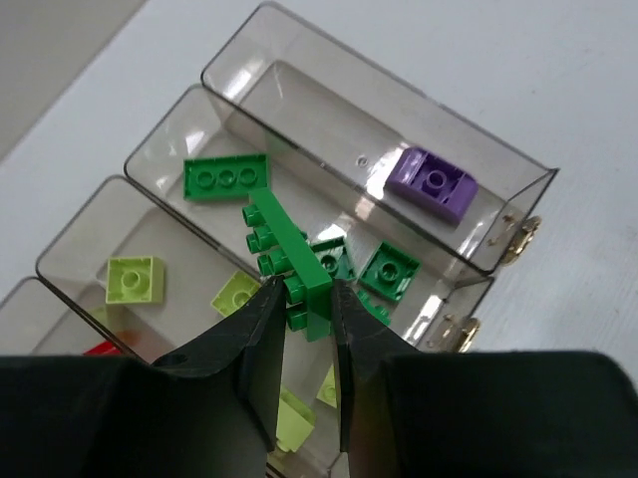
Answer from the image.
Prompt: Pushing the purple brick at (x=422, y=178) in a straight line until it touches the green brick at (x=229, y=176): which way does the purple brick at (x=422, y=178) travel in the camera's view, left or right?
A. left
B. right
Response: A.

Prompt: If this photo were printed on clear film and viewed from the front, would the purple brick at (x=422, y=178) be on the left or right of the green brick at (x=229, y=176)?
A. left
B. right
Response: B.

